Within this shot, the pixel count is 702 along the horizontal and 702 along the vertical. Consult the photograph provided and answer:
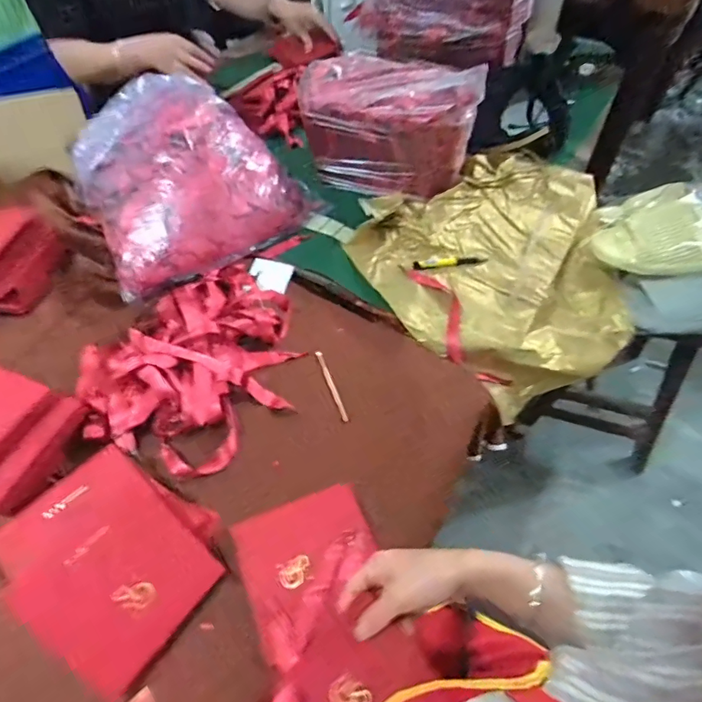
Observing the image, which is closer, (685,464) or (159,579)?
(159,579)

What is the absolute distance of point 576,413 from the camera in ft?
3.452

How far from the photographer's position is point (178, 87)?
0.799 m

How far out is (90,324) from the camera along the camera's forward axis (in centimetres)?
68.7

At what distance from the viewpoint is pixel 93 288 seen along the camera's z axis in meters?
0.737

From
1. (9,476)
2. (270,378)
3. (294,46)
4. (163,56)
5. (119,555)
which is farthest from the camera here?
(294,46)

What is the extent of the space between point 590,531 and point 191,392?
3.241 ft

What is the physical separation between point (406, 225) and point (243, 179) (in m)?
0.278

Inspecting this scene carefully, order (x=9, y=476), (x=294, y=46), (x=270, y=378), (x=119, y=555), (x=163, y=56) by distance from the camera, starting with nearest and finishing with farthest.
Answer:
(x=119, y=555) < (x=9, y=476) < (x=270, y=378) < (x=163, y=56) < (x=294, y=46)

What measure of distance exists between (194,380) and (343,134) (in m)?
0.505

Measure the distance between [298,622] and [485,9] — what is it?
1066mm

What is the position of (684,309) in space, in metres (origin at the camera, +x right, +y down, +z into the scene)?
(0.550, -0.068, 0.761)

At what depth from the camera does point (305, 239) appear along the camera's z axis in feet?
2.625

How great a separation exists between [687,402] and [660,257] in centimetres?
69.5

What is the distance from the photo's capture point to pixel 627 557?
107.3 centimetres

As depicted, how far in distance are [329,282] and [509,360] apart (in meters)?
0.309

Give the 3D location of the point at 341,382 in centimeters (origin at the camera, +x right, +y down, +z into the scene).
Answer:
(-1.3, 4.4, 63.9)

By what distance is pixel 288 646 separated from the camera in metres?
0.436

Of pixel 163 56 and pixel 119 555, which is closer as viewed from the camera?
pixel 119 555

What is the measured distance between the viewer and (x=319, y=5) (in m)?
1.229

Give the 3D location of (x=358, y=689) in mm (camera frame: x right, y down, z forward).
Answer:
(7, 302, 410)

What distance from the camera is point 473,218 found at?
2.712 ft

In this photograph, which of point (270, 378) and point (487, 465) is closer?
point (270, 378)
